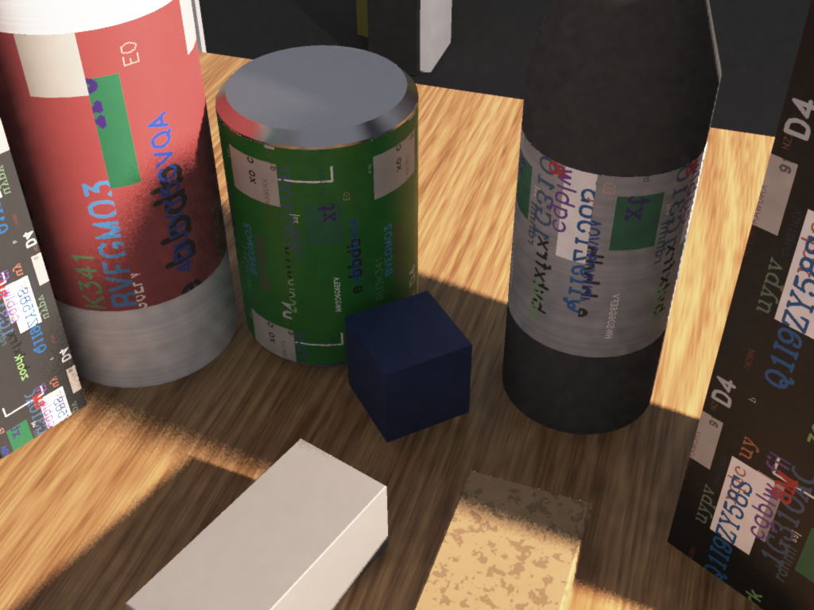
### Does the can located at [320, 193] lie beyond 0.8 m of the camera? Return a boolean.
false

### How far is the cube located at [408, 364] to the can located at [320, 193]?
My estimate is 0.068 m.

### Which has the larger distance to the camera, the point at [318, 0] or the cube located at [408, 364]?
The point at [318, 0] is the more distant one.

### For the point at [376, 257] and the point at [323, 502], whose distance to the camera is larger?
Farther: the point at [376, 257]

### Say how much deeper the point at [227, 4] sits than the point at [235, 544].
Roughly 1.961 m farther from the camera.

